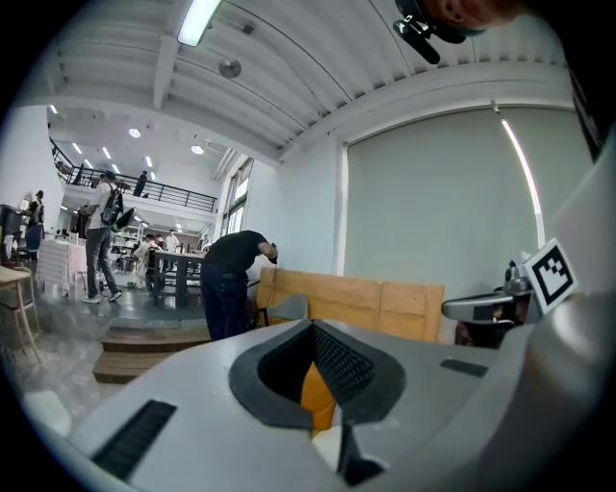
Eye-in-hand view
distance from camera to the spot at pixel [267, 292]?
About 71.2 inches.
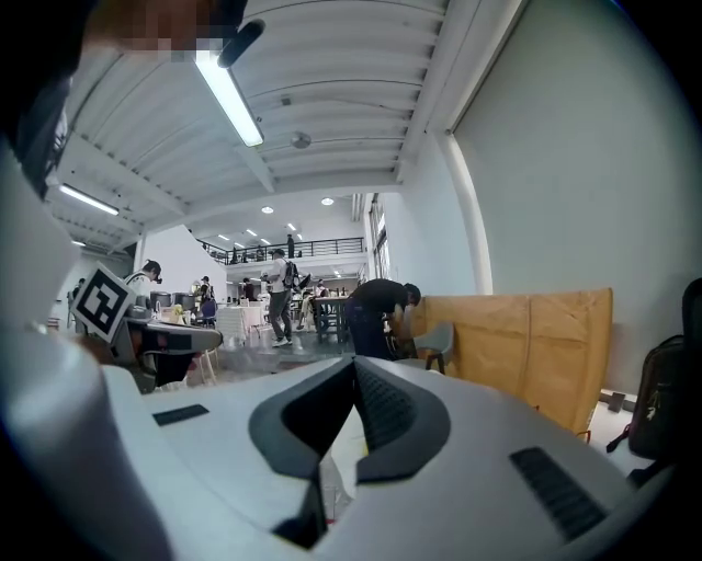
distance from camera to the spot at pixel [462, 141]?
About 42.4 inches.
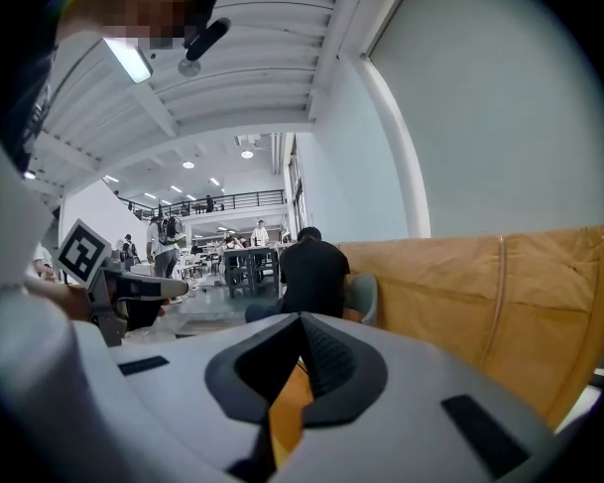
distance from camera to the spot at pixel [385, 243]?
About 32.0 inches.
